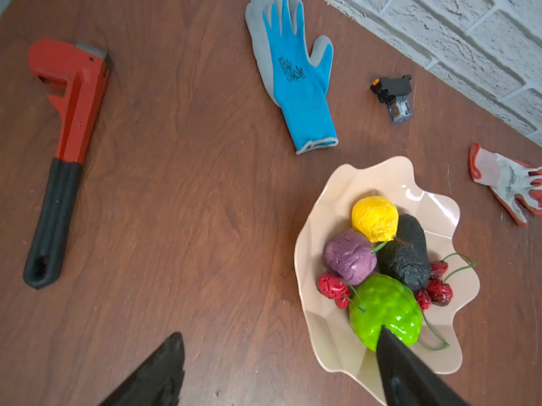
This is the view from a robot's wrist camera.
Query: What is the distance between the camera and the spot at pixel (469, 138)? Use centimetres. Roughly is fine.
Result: 44 cm.
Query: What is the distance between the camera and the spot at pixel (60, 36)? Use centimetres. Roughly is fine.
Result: 26 cm.
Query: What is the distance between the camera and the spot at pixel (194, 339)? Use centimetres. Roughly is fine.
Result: 24 cm.
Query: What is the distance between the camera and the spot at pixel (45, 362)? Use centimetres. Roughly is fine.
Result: 21 cm.
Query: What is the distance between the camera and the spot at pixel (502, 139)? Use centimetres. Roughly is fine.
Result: 48 cm.
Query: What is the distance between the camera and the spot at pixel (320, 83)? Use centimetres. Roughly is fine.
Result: 33 cm.
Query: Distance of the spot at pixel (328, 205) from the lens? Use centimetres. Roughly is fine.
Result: 27 cm.
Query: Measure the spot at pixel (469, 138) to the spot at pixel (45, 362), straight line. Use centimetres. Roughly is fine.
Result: 69 cm.
